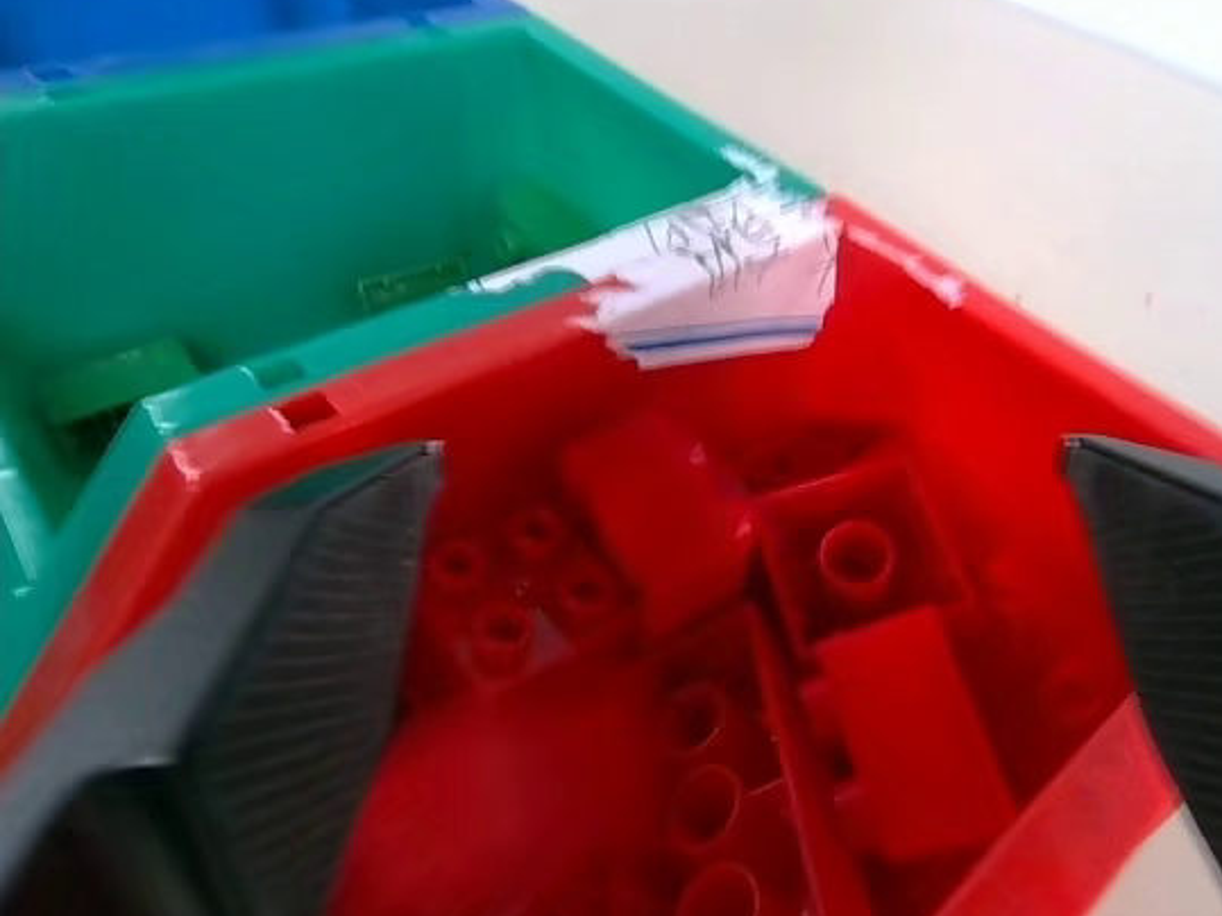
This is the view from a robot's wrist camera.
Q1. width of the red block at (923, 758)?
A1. 0.022 m

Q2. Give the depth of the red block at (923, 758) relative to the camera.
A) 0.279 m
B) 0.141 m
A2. B

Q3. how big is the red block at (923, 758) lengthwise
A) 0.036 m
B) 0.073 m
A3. A

